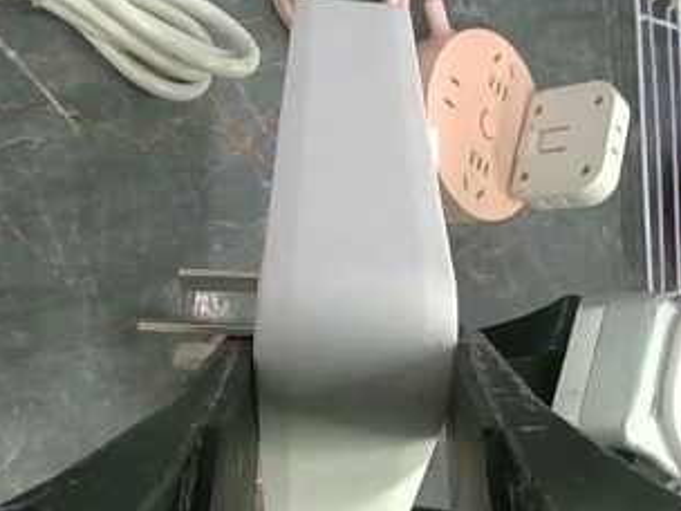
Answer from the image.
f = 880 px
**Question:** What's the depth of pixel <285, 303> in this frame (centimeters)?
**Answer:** 13.6 cm

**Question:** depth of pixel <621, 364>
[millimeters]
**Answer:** 221 mm

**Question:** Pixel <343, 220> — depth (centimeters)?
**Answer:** 14.8 cm

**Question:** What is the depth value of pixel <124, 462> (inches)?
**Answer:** 3.5 in

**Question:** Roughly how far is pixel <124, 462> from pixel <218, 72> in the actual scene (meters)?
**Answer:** 0.249 m

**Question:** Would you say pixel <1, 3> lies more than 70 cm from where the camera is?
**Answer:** Nope

